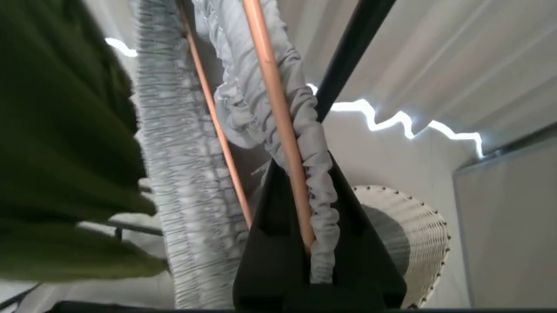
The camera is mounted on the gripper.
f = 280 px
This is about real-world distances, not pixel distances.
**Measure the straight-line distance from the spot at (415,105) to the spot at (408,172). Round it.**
32 centimetres.

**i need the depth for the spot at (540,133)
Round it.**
115 centimetres.

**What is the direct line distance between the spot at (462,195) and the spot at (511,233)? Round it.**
27 centimetres.

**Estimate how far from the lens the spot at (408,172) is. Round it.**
133 centimetres.

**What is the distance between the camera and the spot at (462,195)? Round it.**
128 centimetres.

